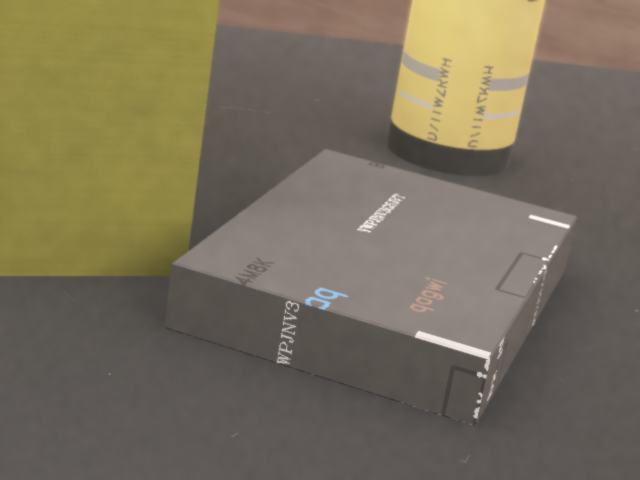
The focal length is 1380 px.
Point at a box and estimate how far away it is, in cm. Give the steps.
Position in the image: (377, 282)
Edges: (223, 225), (533, 323)
Apparent span = √((533 − 223)² + (323 − 225)²) = 325 px
Real span ≈ 12.9 cm
Depth = focal length × real span / apparent span = 1380 × 12.9 / 325 = 54.8 cm
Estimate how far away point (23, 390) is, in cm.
45.9
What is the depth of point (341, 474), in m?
0.441
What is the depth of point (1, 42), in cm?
49.7
